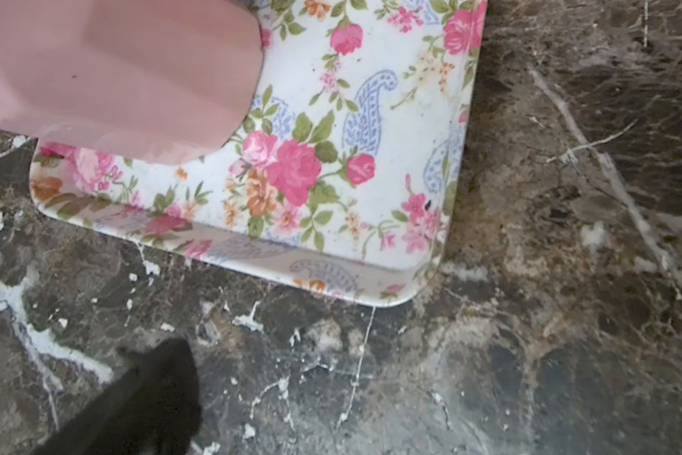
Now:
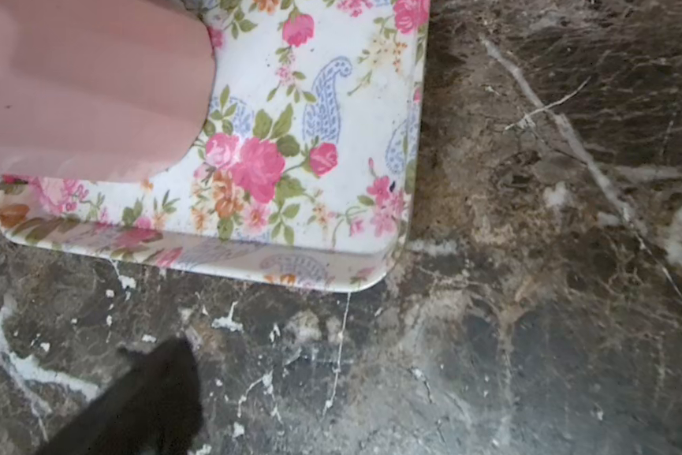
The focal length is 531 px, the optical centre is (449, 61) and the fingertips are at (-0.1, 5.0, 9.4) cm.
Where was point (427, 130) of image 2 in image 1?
[468, 153]
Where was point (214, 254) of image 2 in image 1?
[243, 251]
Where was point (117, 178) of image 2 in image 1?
[153, 158]
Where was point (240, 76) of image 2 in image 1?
[285, 78]
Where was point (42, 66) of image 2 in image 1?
[111, 41]
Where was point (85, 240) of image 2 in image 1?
[116, 222]
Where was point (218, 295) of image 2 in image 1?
[241, 292]
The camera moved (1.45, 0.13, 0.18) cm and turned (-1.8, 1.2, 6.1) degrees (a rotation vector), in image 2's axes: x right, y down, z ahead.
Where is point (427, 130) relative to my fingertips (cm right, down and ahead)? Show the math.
Match in image 1: (468, 153)
Lens distortion: small
With the camera's turn undone = (468, 153) rotated by (1.8, -1.2, -6.1) degrees = (466, 134)
Parallax in x = 466 - 427 = 39 px
Pixels from centre = 466 - 449 = 17 px
Depth = (focal length * move right - pixels from centre * move ahead) / parallax = (531 * 1.45 - 17 * 0.18) / 39 = (769.95 - 3.06) / 39 = 766.89 / 39 = 19.7 cm
Right of the camera: about -0.8 cm
Down from the camera: about 2.4 cm
Offset = (right, down, depth) - fingertips = (-0.8, 2.4, 19.7) - (-0.1, 5.0, 9.4) = (-0.7, -2.6, 10.3) cm
If I closed now, would that point be between the fingertips? no
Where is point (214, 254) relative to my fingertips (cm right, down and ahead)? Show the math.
Match in image 1: (243, 251)
Lens distortion: small
With the camera's turn undone = (243, 251) rotated by (1.8, -1.2, -6.1) degrees = (253, 255)
Parallax in x = 253 - 214 = 39 px
Pixels from centre = 253 - 449 = -196 px
Depth = (focal length * move right - pixels from centre * move ahead) / parallax = (531 * 1.45 - (-196) * 0.18) / 39 = (769.95 - (-35.28)) / 39 = 805.23 / 39 = 20.6 cm
Right of the camera: about -9.2 cm
Down from the camera: about 7.0 cm
Offset = (right, down, depth) - fingertips = (-9.2, 7.0, 20.6) - (-0.1, 5.0, 9.4) = (-9.1, 2.0, 11.2) cm
If I closed now, would that point be between the fingertips? no
